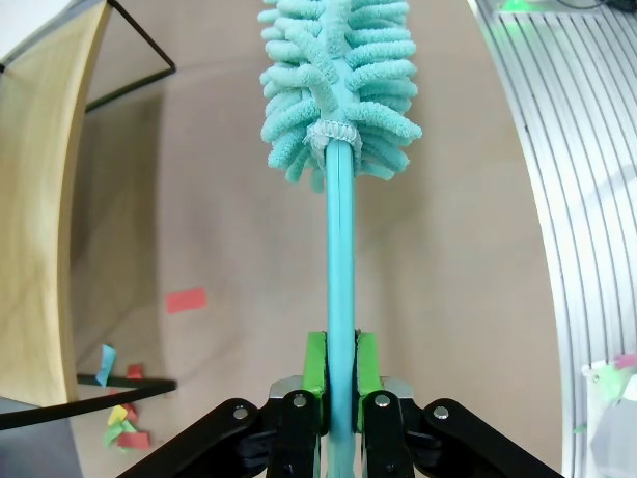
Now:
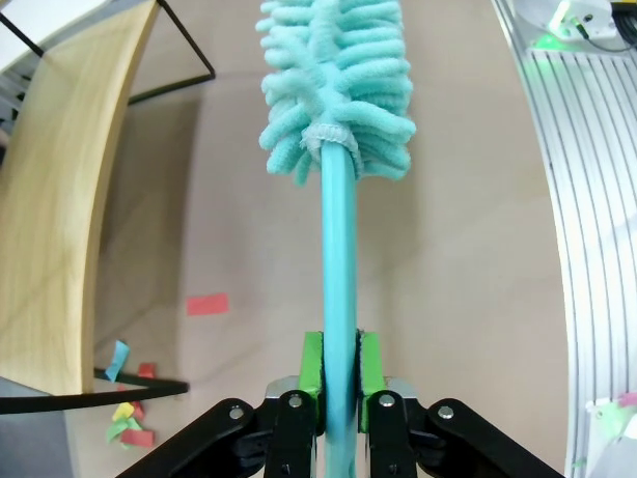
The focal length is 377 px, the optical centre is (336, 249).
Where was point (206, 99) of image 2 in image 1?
[169, 93]
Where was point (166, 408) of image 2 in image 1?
[157, 407]
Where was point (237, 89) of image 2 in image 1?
[197, 80]
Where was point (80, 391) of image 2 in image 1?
[65, 400]
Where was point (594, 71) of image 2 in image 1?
[565, 30]
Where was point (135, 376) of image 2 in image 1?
[124, 379]
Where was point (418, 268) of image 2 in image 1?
[393, 243]
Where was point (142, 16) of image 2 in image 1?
[95, 18]
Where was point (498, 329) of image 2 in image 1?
[481, 299]
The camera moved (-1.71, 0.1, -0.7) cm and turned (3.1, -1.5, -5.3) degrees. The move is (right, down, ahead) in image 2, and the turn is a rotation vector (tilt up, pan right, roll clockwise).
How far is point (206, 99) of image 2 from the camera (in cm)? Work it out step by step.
Match in image 1: (169, 93)
Lens distortion: too large to triangulate
Depth ≈ 45.8 cm
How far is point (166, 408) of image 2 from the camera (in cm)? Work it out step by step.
Match in image 1: (157, 407)
Lens distortion: too large to triangulate
Depth ≈ 37.1 cm
